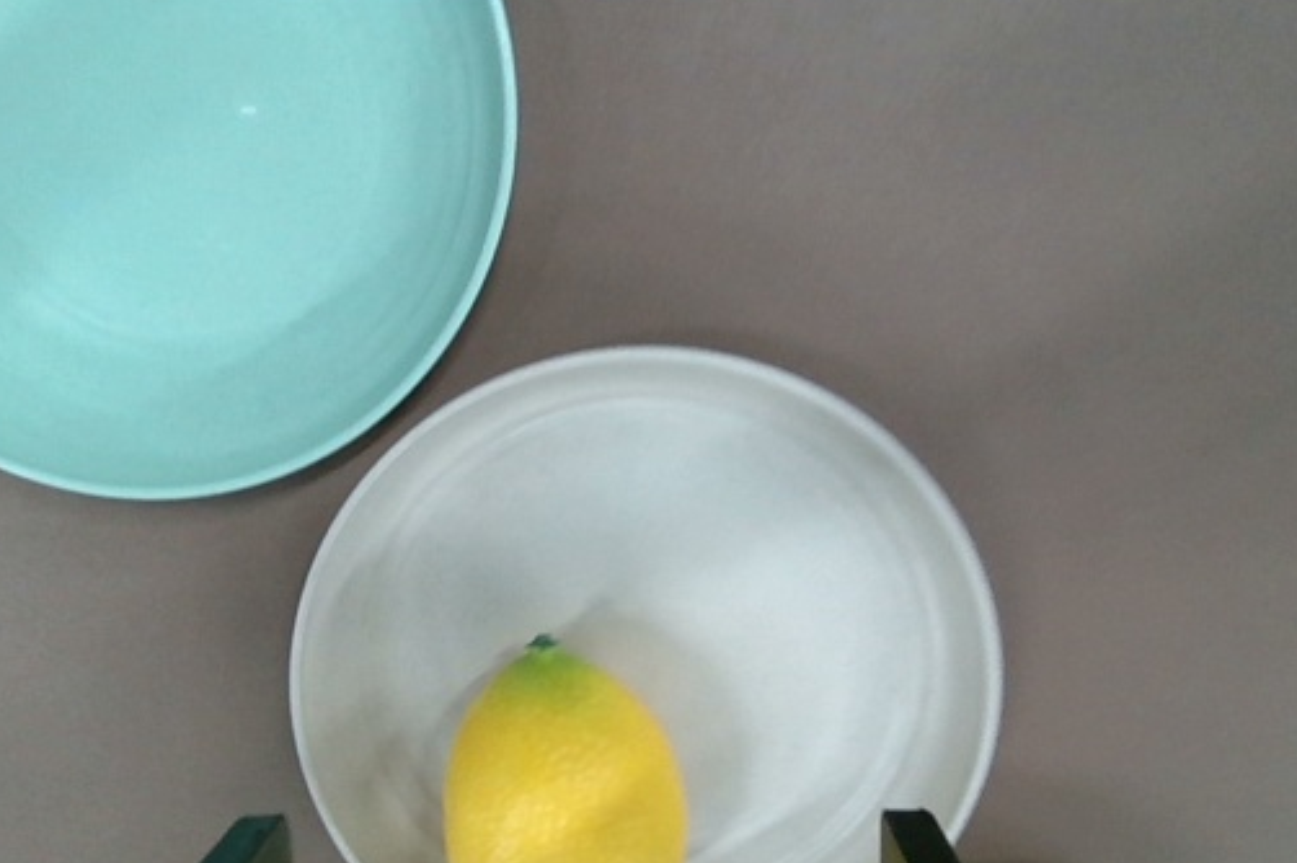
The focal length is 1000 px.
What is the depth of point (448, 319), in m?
0.261
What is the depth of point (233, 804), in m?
0.315
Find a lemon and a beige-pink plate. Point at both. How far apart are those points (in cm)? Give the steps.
Lemon: at (567, 810), depth ≈ 24.3 cm
Beige-pink plate: at (804, 538), depth ≈ 28.3 cm
Gap across the image ≈ 9.0 cm
Depth gap = 28.3 − 24.3 = 4.0 cm
Straight-line distance = √(gap across the image² + depth gap²) = √(9.0² + 4.0²) = 9.8 cm
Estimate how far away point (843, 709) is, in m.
0.294
